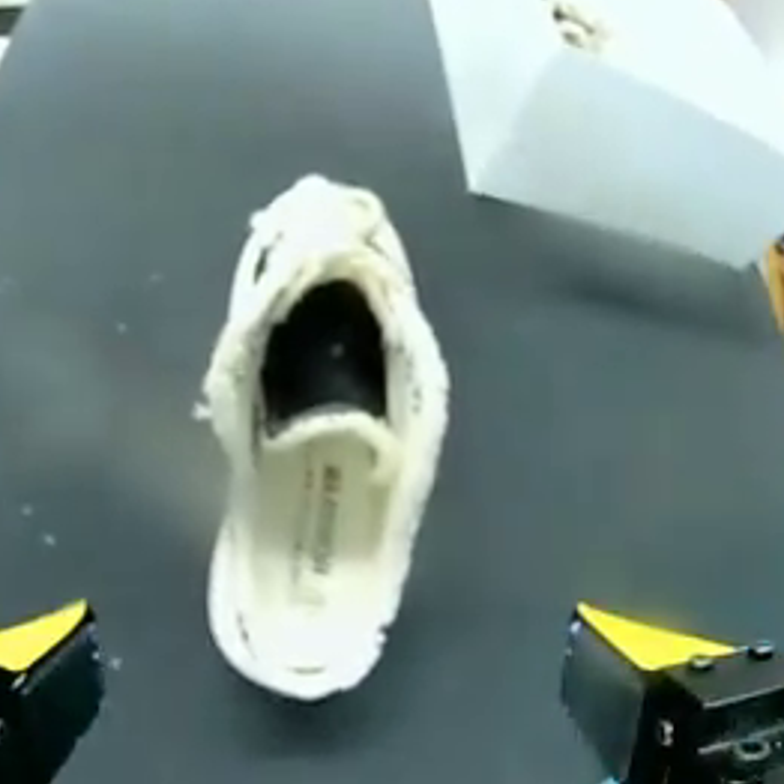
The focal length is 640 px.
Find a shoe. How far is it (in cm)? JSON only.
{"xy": [327, 390], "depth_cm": 25.9}
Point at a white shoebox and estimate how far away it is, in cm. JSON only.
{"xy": [620, 106], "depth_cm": 34.9}
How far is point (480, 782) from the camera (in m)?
0.27
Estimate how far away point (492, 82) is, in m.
0.41
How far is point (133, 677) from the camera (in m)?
0.26
